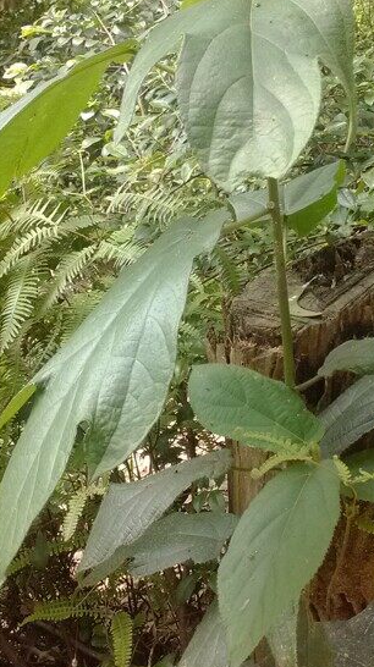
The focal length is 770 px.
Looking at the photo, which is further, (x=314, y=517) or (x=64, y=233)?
(x=64, y=233)

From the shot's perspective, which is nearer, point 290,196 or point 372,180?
point 290,196

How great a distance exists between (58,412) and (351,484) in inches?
16.0

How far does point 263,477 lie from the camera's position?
1190 mm

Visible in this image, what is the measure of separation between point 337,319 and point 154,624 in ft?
3.14

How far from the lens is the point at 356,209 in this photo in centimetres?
130

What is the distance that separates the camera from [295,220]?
1.07 meters

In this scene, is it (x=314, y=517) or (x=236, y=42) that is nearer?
(x=236, y=42)

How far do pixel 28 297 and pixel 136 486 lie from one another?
17.7 inches

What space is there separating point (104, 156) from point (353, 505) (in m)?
1.01

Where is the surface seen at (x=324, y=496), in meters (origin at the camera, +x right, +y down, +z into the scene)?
(0.15, 0.17, 0.84)

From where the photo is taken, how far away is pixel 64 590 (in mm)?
1743

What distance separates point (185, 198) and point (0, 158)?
0.77 m

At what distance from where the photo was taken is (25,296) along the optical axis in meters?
1.42

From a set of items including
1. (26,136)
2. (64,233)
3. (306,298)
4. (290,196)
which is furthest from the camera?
(64,233)

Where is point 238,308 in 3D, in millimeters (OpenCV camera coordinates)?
(81, -40, 1187)

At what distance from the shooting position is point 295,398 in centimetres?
94

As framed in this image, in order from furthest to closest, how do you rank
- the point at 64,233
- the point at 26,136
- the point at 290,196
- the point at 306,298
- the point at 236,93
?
the point at 64,233
the point at 306,298
the point at 290,196
the point at 26,136
the point at 236,93

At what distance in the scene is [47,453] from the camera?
2.46 feet

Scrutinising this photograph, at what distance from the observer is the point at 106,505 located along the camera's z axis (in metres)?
1.20

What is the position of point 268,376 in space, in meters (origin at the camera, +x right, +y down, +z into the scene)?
(0.11, 0.06, 1.05)

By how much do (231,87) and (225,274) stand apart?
0.74 meters

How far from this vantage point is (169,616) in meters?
1.72
